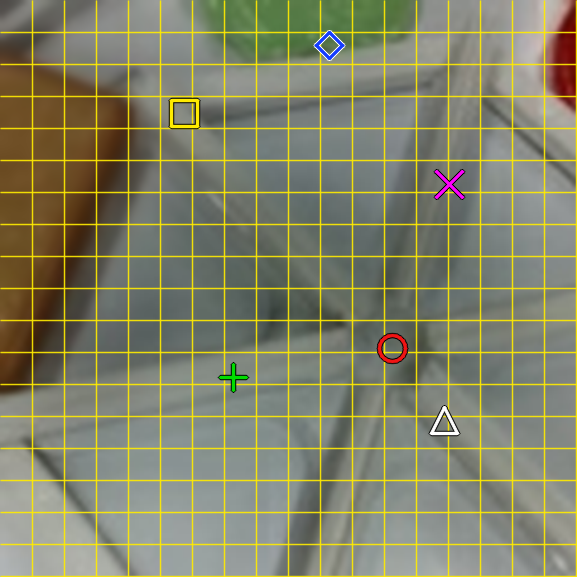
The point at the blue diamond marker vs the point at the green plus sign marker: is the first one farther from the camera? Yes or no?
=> yes
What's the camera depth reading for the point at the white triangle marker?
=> ~0.158 m
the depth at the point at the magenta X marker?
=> ~0.177 m
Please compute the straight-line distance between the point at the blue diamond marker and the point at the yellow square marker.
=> ~0.053 m
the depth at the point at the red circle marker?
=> ~0.163 m
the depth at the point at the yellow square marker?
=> ~0.181 m
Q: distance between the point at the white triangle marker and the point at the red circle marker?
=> ~0.019 m
